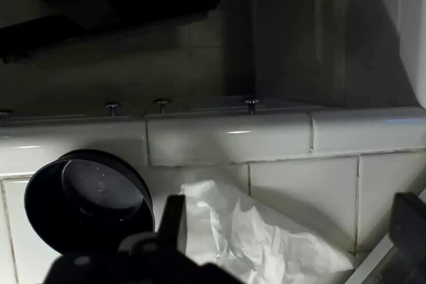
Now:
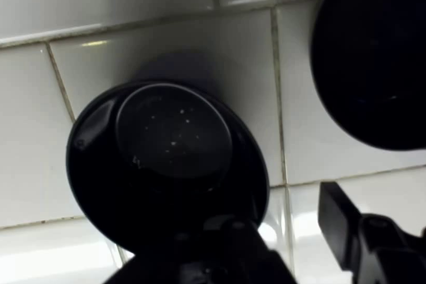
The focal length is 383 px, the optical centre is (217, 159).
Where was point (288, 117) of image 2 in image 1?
[15, 241]
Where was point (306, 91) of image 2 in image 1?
[25, 226]
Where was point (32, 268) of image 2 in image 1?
out of view
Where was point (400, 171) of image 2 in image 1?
hidden
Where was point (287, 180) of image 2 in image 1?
[19, 282]
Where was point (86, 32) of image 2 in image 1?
out of view
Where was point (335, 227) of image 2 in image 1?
on the gripper
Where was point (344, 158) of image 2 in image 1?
hidden
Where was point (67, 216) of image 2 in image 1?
out of view
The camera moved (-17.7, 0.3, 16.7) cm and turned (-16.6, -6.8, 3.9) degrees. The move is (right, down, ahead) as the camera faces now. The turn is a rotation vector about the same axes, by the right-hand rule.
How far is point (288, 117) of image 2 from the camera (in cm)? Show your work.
Match in image 1: (15, 241)
Lens distortion: small
Without the rotation = (15, 241) rotated by (16.6, 6.8, -3.9) degrees = (76, 138)
Disparity in x = 76 − 288 = -212 px
Pixels from centre = 76 − 217 = -141 px
Depth = (focal length × move right − pixels from centre × move ahead) / disparity = (383 × (-17.7) − (-141) × 16.7) / (-212) = (-6779.1 − (-2354.7)) / (-212) = -4424.4 / (-212) = 20.9 cm
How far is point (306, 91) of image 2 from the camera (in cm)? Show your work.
Match in image 1: (25, 226)
Lens distortion: small
Without the rotation = (25, 226) rotated by (16.6, 6.8, -3.9) degrees = (82, 124)
Disparity in x = 82 − 306 = -224 px
Pixels from centre = 82 − 217 = -135 px
Depth = (focal length × move right − pixels from centre × move ahead) / disparity = (383 × (-17.7) − (-135) × 16.7) / (-224) = (-6779.1 − (-2254.5)) / (-224) = -4524.6 / (-224) = 20.2 cm
